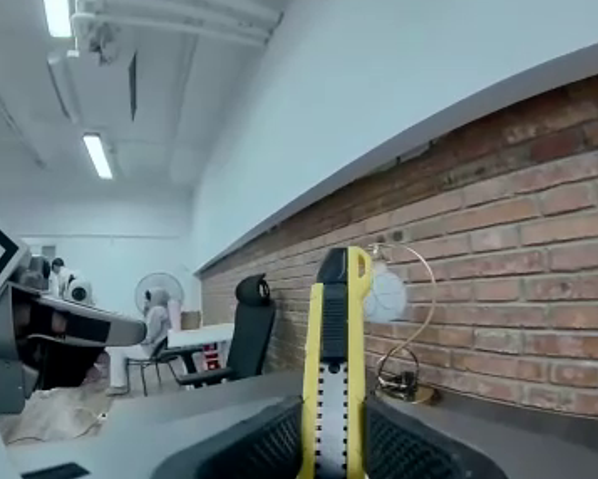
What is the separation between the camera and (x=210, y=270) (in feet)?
11.440

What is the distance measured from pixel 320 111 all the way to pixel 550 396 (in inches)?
42.96

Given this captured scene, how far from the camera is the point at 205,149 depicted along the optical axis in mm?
3633

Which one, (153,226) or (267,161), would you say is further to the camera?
(153,226)

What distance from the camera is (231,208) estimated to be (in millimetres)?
1944

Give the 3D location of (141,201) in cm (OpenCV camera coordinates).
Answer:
(-275.1, -70.4, 421.1)

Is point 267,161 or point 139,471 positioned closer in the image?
point 139,471

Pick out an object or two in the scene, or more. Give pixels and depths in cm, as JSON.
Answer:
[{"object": "utility knife", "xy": [334, 379], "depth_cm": 10.1}]

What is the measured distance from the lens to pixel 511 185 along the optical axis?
0.445 metres

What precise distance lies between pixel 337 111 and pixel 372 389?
34.80 inches

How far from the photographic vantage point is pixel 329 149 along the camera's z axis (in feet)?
2.779

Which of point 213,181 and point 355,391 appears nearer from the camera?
point 355,391

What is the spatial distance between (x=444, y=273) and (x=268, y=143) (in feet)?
3.690

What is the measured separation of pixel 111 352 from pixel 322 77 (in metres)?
3.026

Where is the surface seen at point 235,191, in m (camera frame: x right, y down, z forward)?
(-0.474, -0.357, 1.899)

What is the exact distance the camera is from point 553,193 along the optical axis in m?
0.363

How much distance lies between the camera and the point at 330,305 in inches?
4.75

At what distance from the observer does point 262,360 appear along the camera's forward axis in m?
1.161
